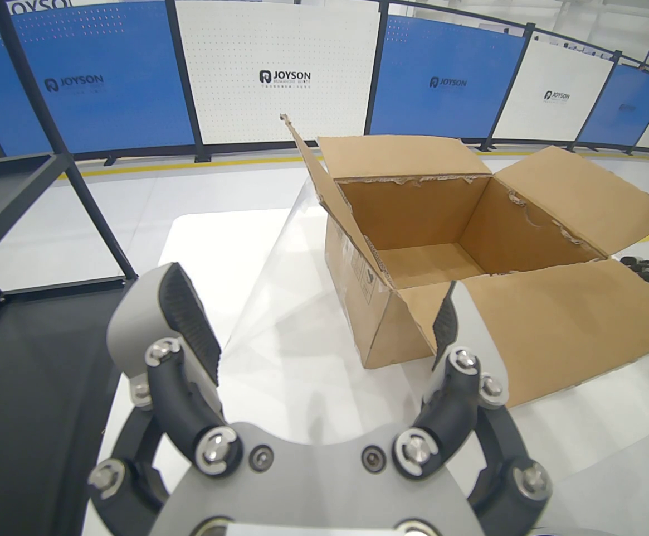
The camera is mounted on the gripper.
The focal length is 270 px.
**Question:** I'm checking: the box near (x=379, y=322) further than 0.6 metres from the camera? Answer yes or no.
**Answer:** No.

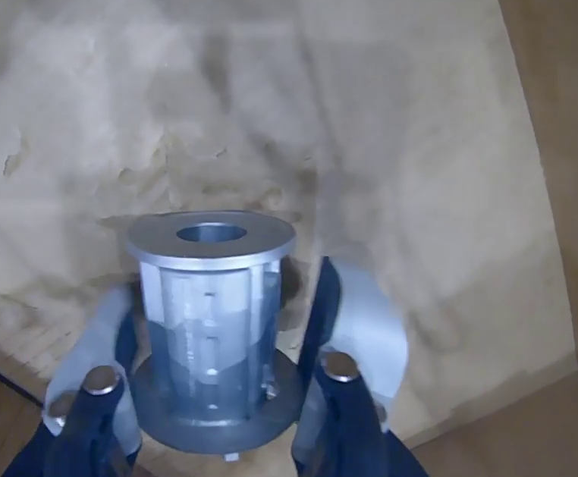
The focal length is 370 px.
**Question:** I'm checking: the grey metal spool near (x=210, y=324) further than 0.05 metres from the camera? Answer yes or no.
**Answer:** Yes.

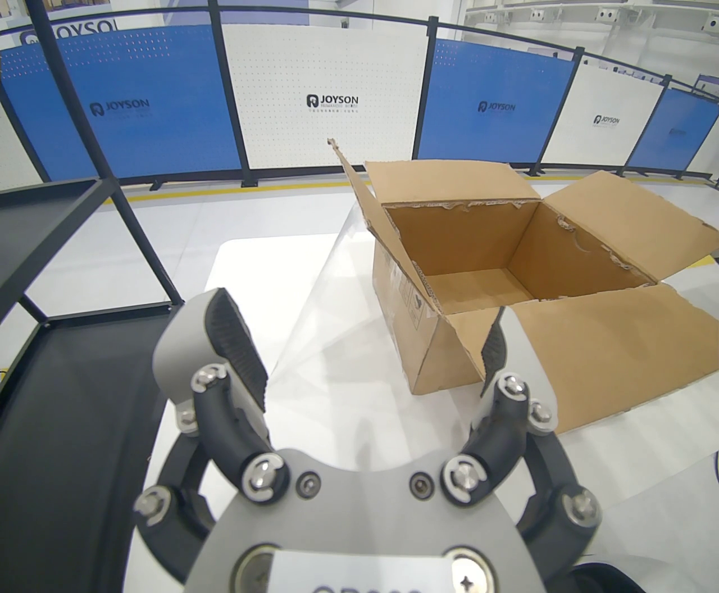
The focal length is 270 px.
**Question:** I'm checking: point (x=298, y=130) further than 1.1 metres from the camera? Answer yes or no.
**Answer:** Yes.

